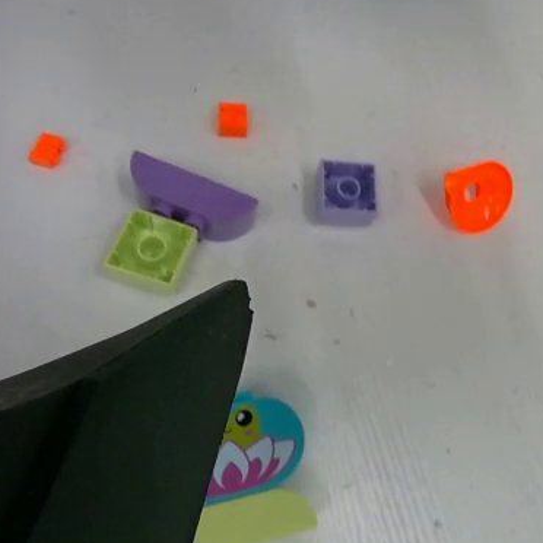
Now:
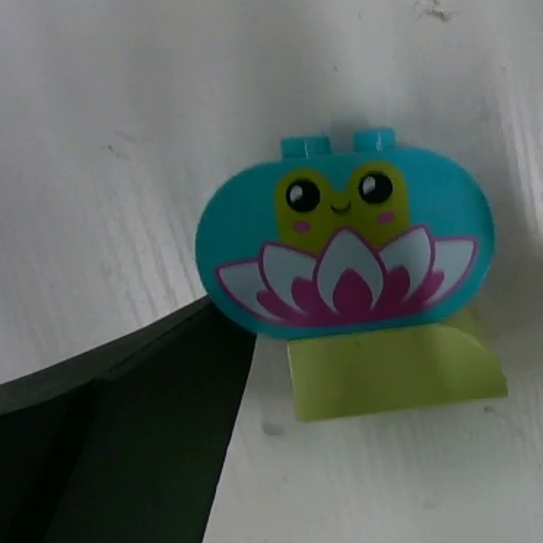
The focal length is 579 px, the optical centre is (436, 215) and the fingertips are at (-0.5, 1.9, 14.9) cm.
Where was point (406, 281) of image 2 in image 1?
[259, 465]
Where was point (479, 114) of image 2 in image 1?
[294, 384]
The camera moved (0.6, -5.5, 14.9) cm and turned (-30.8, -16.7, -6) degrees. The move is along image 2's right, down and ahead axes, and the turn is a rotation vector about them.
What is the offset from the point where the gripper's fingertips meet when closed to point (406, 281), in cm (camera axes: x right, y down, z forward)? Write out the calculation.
Same point in image 1: (259, 465)
Lens distortion: small
Without the rotation = (259, 465) rotated by (30.8, 16.7, 6) degrees = (436, 125)
Shift in y = 125 − 281 = -156 px
Pixels from centre = 125 − 215 = -90 px
Depth = (focal length × move down − pixels from centre × move ahead) / shift = (579 × (-5.5) − (-90) × 14.9) / (-156) = (-3184.5 − (-1341)) / (-156) = -1843.5 / (-156) = 11.8 cm
Right of the camera = (x − centre x) × depth / focal length = (406 − 436) × 11.8 / 579 = -0.6 cm
Down from the camera = (y − centre y) × depth / focal length = (281 − 215) × 11.8 / 579 = 1.3 cm
Offset = (right, down, depth) − fingertips = (-0.6, 1.3, 11.8) − (-0.5, 1.9, 14.9) = (-0.1, -0.6, -3.1) cm
Between the fingers? no
